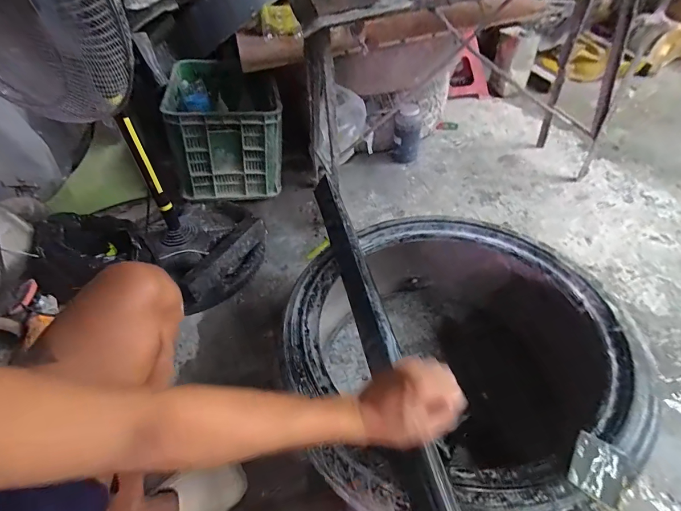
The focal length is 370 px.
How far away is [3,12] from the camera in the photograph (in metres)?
0.61

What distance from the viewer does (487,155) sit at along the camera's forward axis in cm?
142.9

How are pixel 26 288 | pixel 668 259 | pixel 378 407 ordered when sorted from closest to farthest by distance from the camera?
pixel 378 407 → pixel 26 288 → pixel 668 259

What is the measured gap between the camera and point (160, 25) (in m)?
1.36

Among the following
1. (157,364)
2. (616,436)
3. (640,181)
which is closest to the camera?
(157,364)

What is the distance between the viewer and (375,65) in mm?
1255

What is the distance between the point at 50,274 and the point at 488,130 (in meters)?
1.59

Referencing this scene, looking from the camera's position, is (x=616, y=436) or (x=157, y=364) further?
(x=616, y=436)

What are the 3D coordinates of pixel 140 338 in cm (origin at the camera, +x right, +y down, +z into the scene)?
(-25.5, 10.5, 44.6)

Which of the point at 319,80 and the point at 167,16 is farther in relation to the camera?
the point at 167,16

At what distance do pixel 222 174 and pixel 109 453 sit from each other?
1.05 metres

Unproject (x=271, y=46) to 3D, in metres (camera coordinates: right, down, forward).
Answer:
(-0.241, -0.708, 1.286)

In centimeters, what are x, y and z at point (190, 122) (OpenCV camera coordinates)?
(-44.1, -38.7, 106.7)

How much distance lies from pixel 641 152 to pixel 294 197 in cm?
125.5

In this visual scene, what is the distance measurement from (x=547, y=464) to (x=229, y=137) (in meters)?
1.10

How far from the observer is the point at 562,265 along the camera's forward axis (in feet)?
2.40

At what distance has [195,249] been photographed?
1063 millimetres

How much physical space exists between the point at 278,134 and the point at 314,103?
143 millimetres

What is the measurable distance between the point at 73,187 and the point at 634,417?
161.5 centimetres

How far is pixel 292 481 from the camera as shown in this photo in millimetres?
679

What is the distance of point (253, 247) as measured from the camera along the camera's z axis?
108.7 cm

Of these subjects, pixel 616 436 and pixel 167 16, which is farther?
pixel 167 16

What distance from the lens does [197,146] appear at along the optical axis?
1151mm
